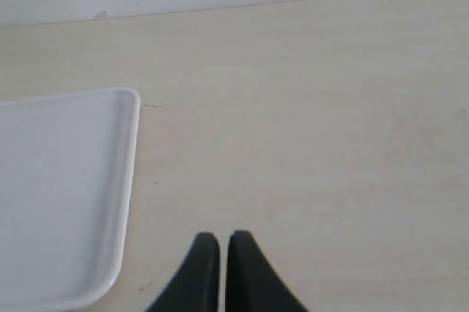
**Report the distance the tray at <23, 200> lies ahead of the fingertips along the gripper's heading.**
24.5cm

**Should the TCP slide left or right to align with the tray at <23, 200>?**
Left

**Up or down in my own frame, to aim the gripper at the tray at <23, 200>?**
Down

